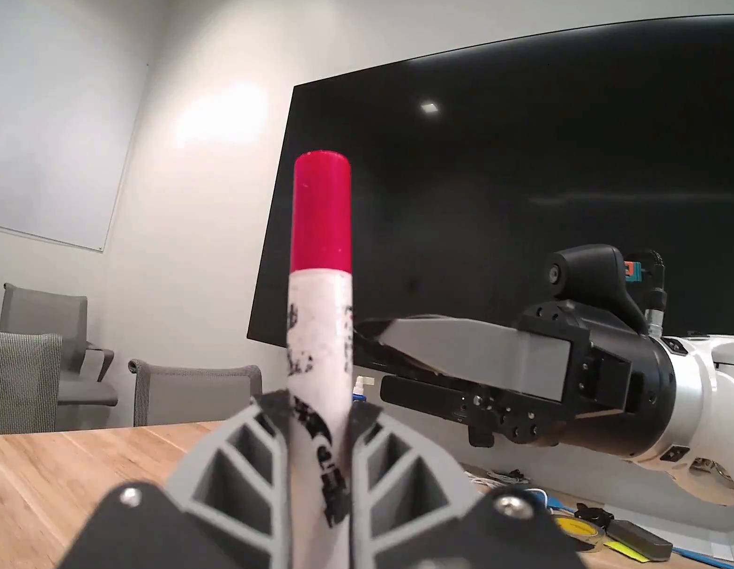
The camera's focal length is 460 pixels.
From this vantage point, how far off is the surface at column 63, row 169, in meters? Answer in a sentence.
The picture puts the surface at column 63, row 169 at a depth of 2.21 metres.
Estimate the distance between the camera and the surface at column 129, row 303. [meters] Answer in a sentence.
From where the picture was taken, the surface at column 129, row 303 is about 2.24 metres away.
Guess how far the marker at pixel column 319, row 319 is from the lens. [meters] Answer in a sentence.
In camera coordinates, the marker at pixel column 319, row 319 has a depth of 0.13 metres.
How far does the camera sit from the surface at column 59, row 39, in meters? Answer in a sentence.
The depth of the surface at column 59, row 39 is 2.10 metres.
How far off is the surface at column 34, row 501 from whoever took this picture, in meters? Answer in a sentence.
The depth of the surface at column 34, row 501 is 0.52 metres.
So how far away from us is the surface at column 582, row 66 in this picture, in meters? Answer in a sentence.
The surface at column 582, row 66 appears at a camera distance of 1.11 metres.
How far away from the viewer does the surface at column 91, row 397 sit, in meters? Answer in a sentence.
The surface at column 91, row 397 has a depth from the camera of 1.97 metres.
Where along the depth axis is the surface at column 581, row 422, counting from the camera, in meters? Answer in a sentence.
In camera coordinates, the surface at column 581, row 422 has a depth of 0.23 metres.
